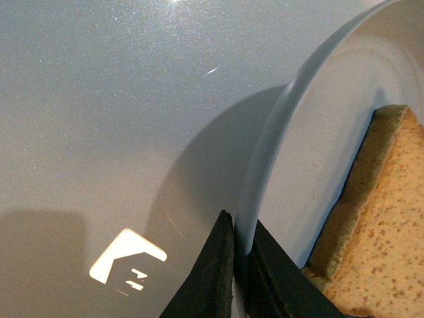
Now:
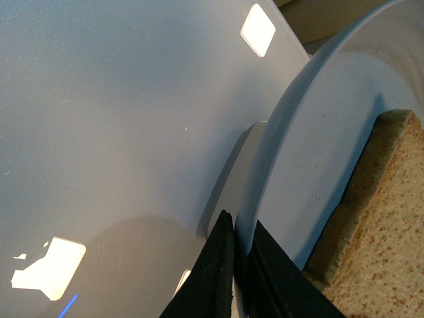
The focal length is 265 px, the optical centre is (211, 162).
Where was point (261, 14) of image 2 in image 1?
out of view
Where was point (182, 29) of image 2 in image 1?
out of view
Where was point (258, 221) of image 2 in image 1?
on the gripper
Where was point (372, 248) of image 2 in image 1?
moved
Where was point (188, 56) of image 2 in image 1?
out of view
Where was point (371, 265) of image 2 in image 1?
moved
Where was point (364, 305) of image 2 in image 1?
moved
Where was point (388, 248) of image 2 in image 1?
moved
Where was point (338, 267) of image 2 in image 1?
moved
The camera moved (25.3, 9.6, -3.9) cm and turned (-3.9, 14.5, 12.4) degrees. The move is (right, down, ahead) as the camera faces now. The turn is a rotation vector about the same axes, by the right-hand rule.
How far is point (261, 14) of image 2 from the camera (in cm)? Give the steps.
In image 1: out of view, so can't triangulate
Depth ≈ 48.0 cm
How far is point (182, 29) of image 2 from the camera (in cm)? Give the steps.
In image 1: out of view, so can't triangulate
Depth ≈ 38.6 cm
